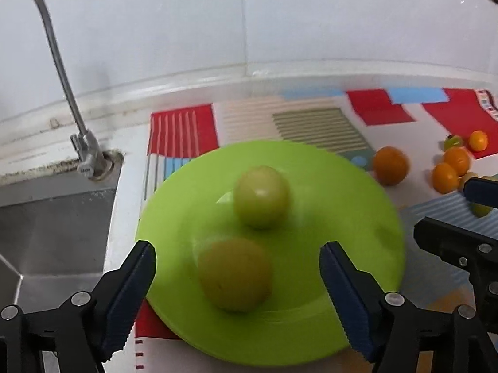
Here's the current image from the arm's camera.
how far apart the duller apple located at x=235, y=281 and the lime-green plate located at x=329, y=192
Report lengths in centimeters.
around 13.6 cm
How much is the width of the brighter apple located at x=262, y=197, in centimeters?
around 4.4 cm
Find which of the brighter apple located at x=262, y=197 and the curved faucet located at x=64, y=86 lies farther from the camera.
the curved faucet
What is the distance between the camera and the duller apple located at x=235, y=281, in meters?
around 0.150 m
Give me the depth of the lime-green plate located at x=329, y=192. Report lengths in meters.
around 0.245 m
